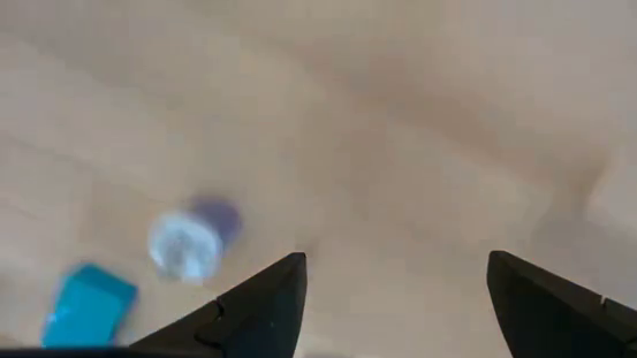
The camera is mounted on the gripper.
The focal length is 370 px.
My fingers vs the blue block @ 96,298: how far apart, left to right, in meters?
0.169 m to the left
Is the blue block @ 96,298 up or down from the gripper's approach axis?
down
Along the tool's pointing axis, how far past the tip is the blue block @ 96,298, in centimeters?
8.7 cm
